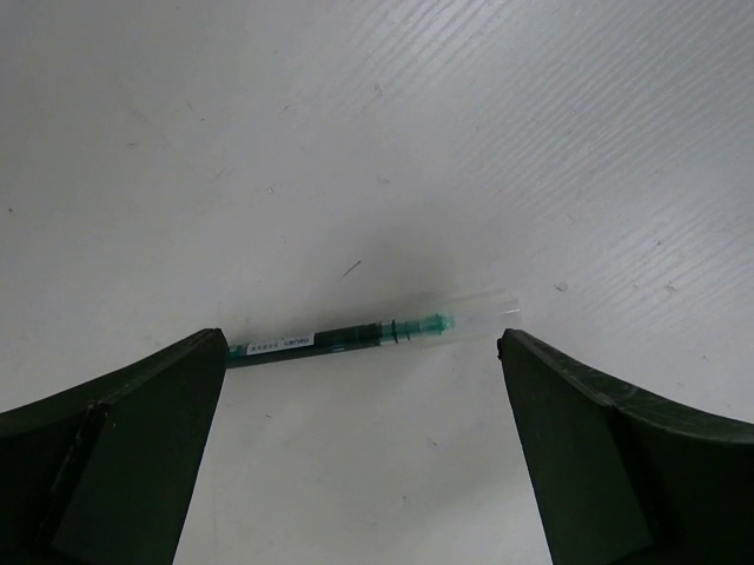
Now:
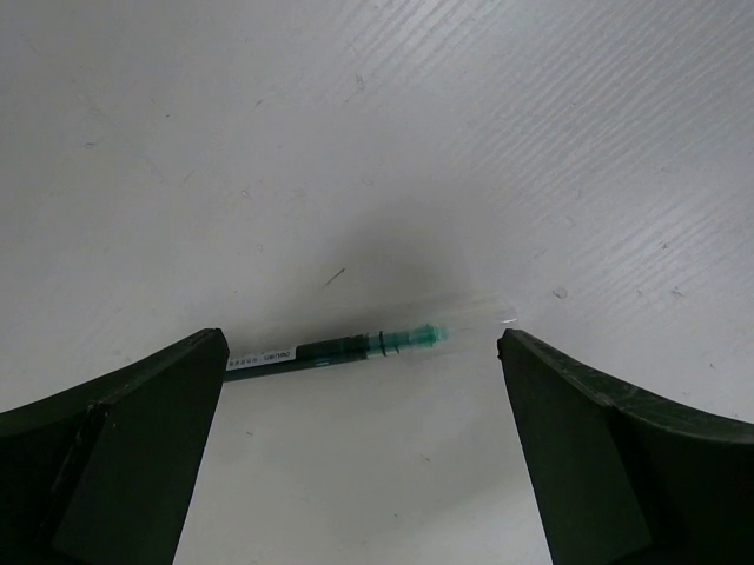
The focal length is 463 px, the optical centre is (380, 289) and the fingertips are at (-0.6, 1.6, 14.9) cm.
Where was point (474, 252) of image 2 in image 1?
[480, 247]
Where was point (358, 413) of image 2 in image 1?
[371, 397]
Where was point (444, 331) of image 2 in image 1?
[452, 320]
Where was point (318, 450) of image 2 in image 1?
[333, 432]
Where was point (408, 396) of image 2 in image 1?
[418, 381]
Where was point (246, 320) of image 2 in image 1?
[269, 307]
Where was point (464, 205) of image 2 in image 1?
[472, 203]
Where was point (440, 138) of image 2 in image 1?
[450, 141]
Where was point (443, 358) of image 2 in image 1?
[452, 345]
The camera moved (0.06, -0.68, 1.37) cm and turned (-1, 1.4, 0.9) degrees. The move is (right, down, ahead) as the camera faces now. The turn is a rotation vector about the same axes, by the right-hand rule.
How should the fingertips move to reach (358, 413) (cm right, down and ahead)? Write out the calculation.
In image 1: (371, 397)
Lens distortion: small
Corrected for the turn = (371, 397) rotated by (1, -1.4, -0.9) degrees = (361, 389)
Shift in y = 389 − 413 = -24 px
Pixels from centre = 389 − 289 = 100 px
Depth = (focal length × move down − pixels from centre × move ahead) ÷ shift = (463 × (-0.68) − 100 × 1.37) ÷ (-24) = (-314.84 − 137) ÷ (-24) = -451.84 ÷ (-24) = 18.8 cm
Right of the camera = (x − centre x) × depth ÷ focal length = (358 − 380) × 18.8 ÷ 463 = -0.9 cm
Down from the camera = (y − centre y) × depth ÷ focal length = (413 − 289) × 18.8 ÷ 463 = 5.0 cm
Offset = (right, down, depth) − fingertips = (-0.9, 5.0, 18.8) − (-0.6, 1.6, 14.9) = (-0.3, 3.4, 3.9) cm
Would closing now pinch that exact spot? no
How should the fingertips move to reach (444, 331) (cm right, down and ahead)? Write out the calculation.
In image 1: (452, 320)
Lens distortion: small
Corrected for the turn = (452, 320) rotated by (1, -1.4, -0.9) degrees = (441, 311)
Shift in y = 311 − 331 = -20 px
Pixels from centre = 311 − 289 = 22 px
Depth = (focal length × move down − pixels from centre × move ahead) ÷ shift = (463 × (-0.68) − 22 × 1.37) ÷ (-20) = (-314.84 − 30.14) ÷ (-20) = -344.98 ÷ (-20) = 17.2 cm
Right of the camera = (x − centre x) × depth ÷ focal length = (444 − 380) × 17.2 ÷ 463 = 2.4 cm
Down from the camera = (y − centre y) × depth ÷ focal length = (331 − 289) × 17.2 ÷ 463 = 1.6 cm
Offset = (right, down, depth) − fingertips = (2.4, 1.6, 17.2) − (-0.6, 1.6, 14.9) = (3.0, 0.0, 2.3) cm
Would closing now pinch that exact spot? maybe
